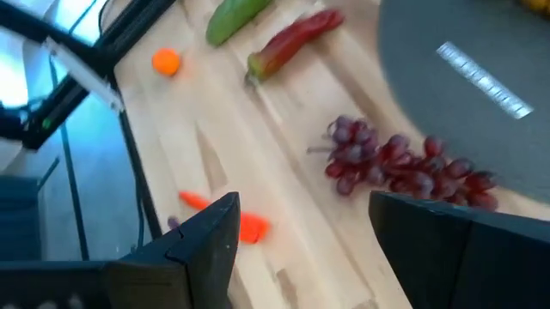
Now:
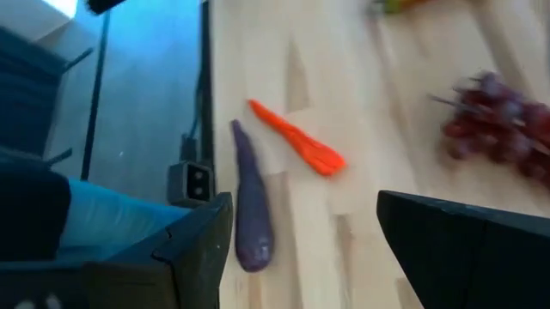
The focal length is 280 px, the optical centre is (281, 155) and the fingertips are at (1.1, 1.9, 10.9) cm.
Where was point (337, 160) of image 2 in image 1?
[260, 223]
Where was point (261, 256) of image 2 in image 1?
out of view
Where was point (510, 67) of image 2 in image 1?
[366, 100]
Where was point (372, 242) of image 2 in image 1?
[311, 287]
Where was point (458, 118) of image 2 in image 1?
[333, 160]
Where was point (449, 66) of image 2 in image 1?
[321, 113]
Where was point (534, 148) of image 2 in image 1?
[388, 173]
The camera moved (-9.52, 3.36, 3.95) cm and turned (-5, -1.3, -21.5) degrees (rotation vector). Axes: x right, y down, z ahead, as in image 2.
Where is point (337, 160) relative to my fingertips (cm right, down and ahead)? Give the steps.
Same point in image 1: (260, 223)
Lens distortion: small
Without the rotation = (260, 223) rotated by (5, 1.3, 21.5) degrees = (248, 187)
Parallax in x = 248 - 337 = -89 px
Pixels from centre = 248 - 281 = -33 px
Depth = (focal length × move right - pixels from centre × move ahead) / parallax = (280 × (-9.52) - (-33) × 3.95) / (-89) = (-2665.6 - (-130.35)) / (-89) = -2535.25 / (-89) = 28.5 cm
Right of the camera = (x - centre x) × depth / focal length = (337 - 281) × 28.5 / 280 = 5.7 cm
Down from the camera = (y - centre y) × depth / focal length = (160 - 155) × 28.5 / 280 = 0.5 cm
Offset = (right, down, depth) - fingertips = (5.7, 0.5, 28.5) - (1.1, 1.9, 10.9) = (4.6, -1.4, 17.6) cm
Between the fingers? no
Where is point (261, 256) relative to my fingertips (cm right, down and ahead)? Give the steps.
Same point in image 1: out of view, so can't triangulate
Depth by eye ≈ 26.2 cm
Right of the camera = (x - centre x) × depth / focal length = (261 - 281) × 26.2 / 280 = -1.9 cm
Down from the camera = (y - centre y) × depth / focal length = (256 - 155) × 26.2 / 280 = 9.5 cm
Offset = (right, down, depth) - fingertips = (-1.9, 9.5, 26.2) - (1.1, 1.9, 10.9) = (-3.0, 7.6, 15.3) cm
Between the fingers? no
